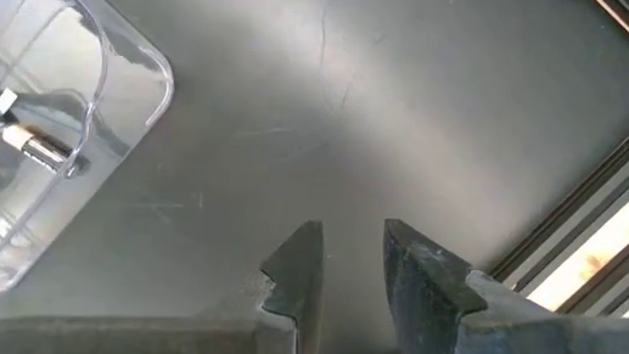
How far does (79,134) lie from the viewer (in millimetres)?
278

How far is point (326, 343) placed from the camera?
0.963 feet

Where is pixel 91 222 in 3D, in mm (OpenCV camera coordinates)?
(-162, 33, 286)

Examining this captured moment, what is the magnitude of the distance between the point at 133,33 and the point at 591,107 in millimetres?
316

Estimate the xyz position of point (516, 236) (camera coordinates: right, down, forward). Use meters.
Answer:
(0.142, 0.042, 0.278)

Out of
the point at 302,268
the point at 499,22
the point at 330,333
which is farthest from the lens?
the point at 330,333

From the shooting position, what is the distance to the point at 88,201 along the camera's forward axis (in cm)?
28.5

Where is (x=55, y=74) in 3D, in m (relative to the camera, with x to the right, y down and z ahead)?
(-0.182, -0.072, 0.273)

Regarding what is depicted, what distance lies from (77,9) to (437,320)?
0.30 metres

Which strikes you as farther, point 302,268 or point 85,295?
point 85,295

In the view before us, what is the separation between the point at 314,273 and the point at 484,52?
23.7 centimetres

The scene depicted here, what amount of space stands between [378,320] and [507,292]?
24.0 cm

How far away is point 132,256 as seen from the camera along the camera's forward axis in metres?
0.29

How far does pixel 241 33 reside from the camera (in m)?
0.27

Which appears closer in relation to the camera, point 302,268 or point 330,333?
point 302,268

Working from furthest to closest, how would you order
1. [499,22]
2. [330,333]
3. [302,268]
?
[330,333], [499,22], [302,268]

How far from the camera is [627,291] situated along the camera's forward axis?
0.868 feet

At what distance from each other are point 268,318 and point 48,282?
0.31m

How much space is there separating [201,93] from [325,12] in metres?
0.10

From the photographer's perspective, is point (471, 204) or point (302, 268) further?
point (471, 204)

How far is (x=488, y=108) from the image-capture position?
0.878 feet

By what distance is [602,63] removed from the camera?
0.855ft

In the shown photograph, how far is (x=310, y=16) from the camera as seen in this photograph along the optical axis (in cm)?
26.4
